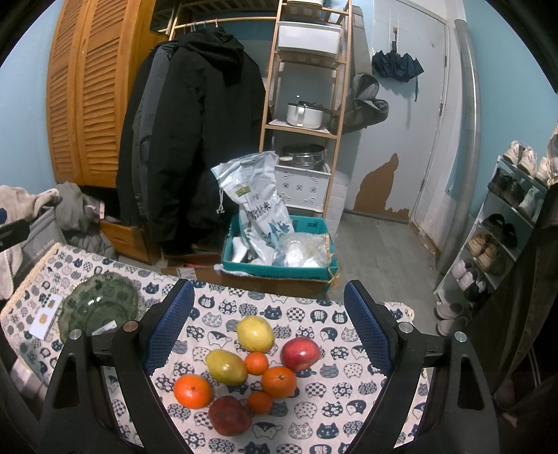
Estimate the camera's range to the surface at <417, 178>. No need to be exact.
1479 millimetres
Camera distance of the surface at <371, 341>? No need to be exact.
75 millimetres
In this picture, how far from the camera is the surface at <296, 171>? No need to be exact.
785 millimetres
Tell me the distance between the camera and the surface at <192, 217>. No need to be exact.
771 millimetres
